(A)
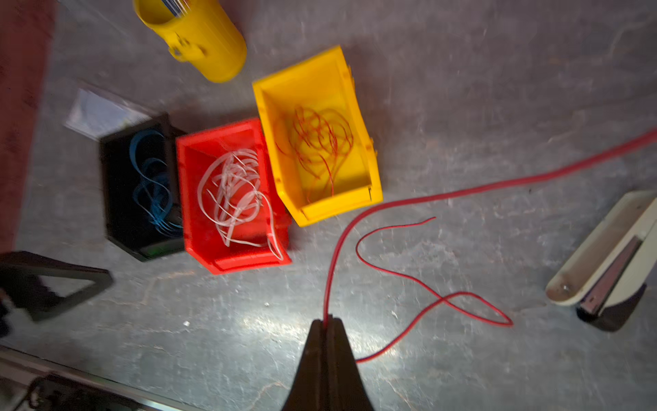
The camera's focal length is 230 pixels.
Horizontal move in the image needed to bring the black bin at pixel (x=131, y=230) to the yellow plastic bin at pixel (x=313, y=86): right.
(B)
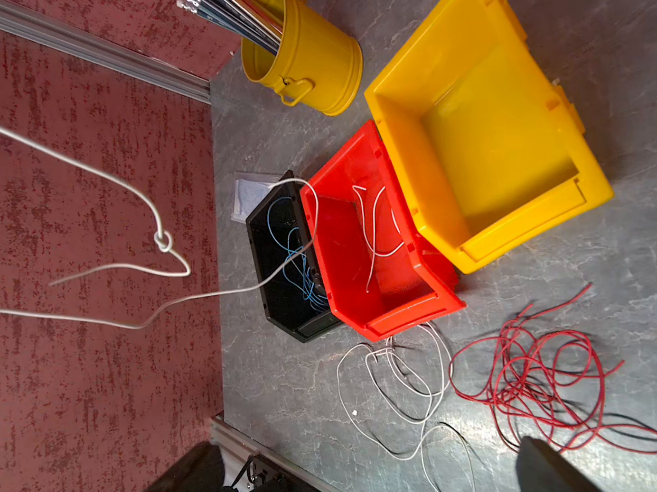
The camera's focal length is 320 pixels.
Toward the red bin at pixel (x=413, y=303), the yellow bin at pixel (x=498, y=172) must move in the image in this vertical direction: down.
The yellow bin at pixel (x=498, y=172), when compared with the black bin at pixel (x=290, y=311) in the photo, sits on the right.
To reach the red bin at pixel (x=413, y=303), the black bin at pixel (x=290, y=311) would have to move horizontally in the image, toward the right.
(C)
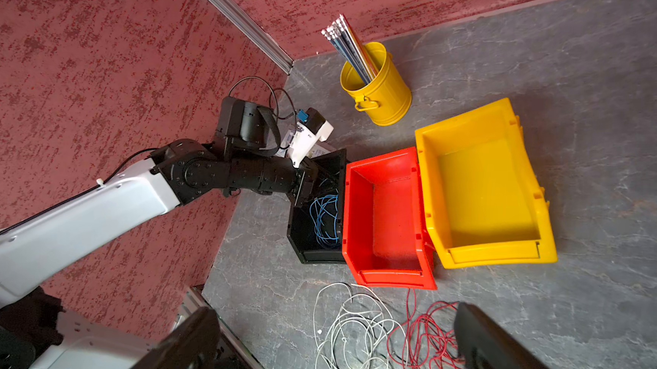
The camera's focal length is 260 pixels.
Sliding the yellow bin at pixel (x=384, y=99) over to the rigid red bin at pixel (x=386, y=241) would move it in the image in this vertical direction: down.
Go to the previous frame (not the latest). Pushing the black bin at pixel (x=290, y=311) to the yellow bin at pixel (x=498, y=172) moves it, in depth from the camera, closer
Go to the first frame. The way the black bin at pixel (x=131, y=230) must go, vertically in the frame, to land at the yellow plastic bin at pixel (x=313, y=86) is up.
